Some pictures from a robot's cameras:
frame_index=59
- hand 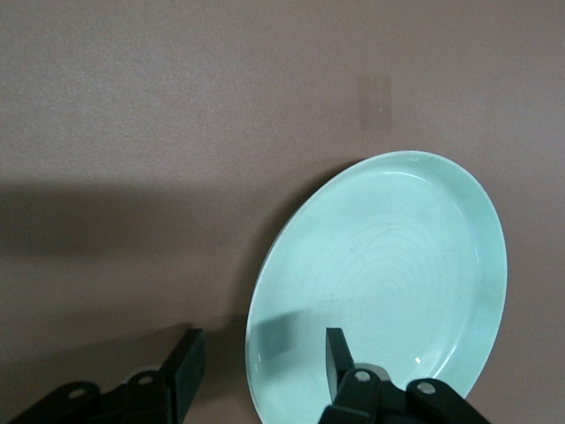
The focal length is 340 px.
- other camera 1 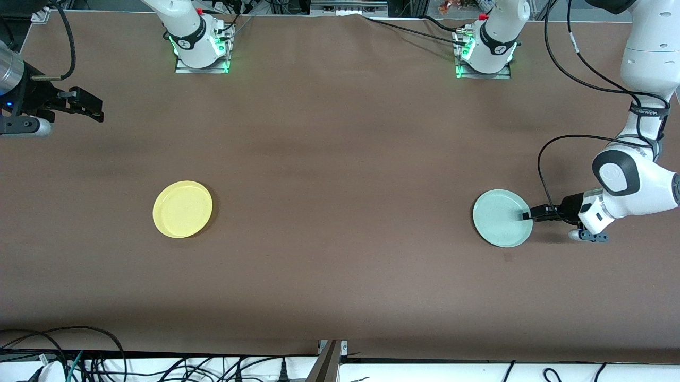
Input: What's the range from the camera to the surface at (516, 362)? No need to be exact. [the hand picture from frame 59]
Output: Seen from the camera, the surface at (516, 362) lies at a depth of 28 centimeters.
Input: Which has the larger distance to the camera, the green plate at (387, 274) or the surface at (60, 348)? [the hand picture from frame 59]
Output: Of the green plate at (387, 274) and the surface at (60, 348), the more distant from the viewpoint is the green plate at (387, 274).
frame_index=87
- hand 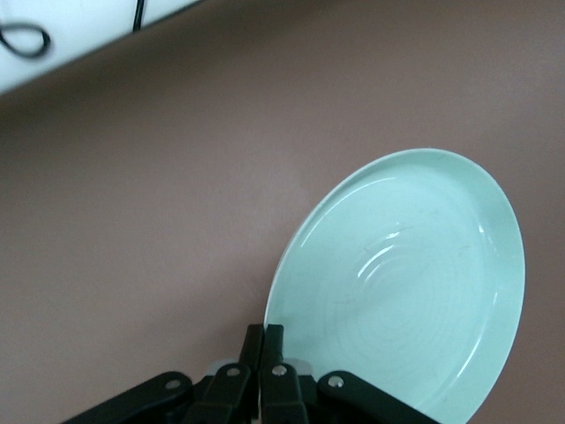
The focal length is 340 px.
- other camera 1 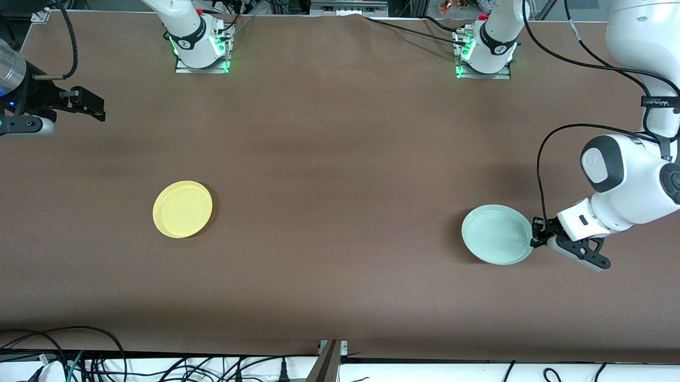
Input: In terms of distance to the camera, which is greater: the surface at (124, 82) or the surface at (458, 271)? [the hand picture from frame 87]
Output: Between the surface at (458, 271) and the surface at (124, 82), the one that lies farther from the camera is the surface at (124, 82).
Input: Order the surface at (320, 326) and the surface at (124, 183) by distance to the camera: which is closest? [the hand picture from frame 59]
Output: From the camera's viewpoint, the closer of the surface at (320, 326) and the surface at (124, 183) is the surface at (124, 183).
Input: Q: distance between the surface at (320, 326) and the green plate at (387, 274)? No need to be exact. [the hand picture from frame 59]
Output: The Euclidean distance from the surface at (320, 326) to the green plate at (387, 274) measures 5 centimeters.
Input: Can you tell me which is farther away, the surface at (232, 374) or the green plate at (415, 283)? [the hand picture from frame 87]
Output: Between the surface at (232, 374) and the green plate at (415, 283), the one lying at greater depth is the green plate at (415, 283).
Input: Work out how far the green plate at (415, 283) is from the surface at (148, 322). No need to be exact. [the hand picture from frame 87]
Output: distance from the green plate at (415, 283) to the surface at (148, 322) is roughly 23 centimeters
